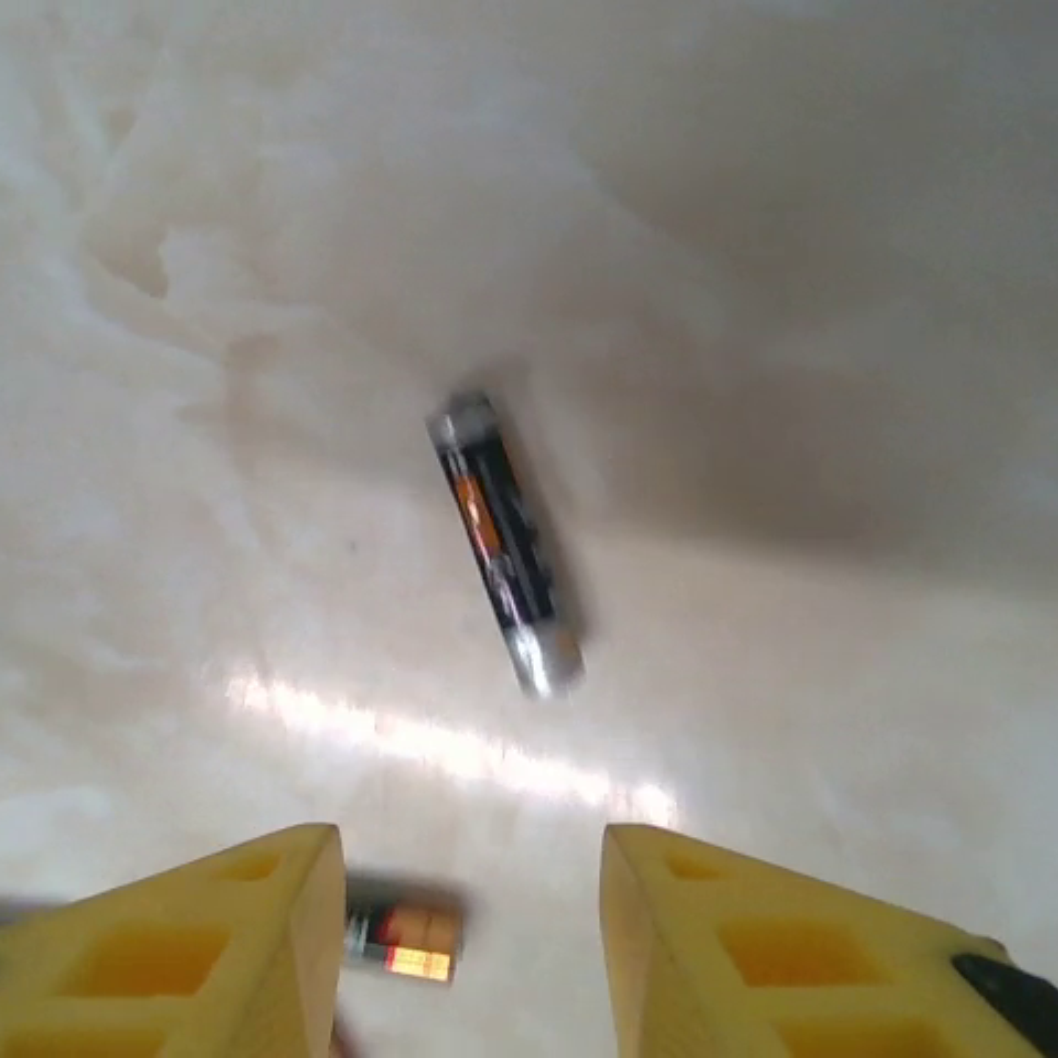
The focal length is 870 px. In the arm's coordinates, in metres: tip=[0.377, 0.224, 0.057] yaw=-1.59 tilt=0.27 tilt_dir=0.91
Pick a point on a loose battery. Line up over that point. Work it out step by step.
Loose battery: pixel (510, 574)
Going straight down, the gripper lands at: (528, 696)
Error right in the picture ~ -0.002 m
Error up in the picture ~ 0.022 m
Picture right, in the arm's axes = (cos(yaw), sin(yaw)) = (cos(-1.59), sin(-1.59)) = (-0.019, -1.000)
Picture up, in the arm's axes = (-sin(yaw), cos(yaw)) = (1.000, -0.019)
Move = error right * picture right + error up * picture up = -0.002 * (-0.019, -1.000) + 0.022 * (1.000, -0.019) = (0.022, 0.002) m
Target = tip + move = (0.377, 0.224) + (0.022, 0.002) = (0.399, 0.226) m
Distance to move = sqrt(0.022**2 + 0.002**2) = 0.022 m
Already lined up (within 0.02 m)? 0.022 >= 0.02, so no
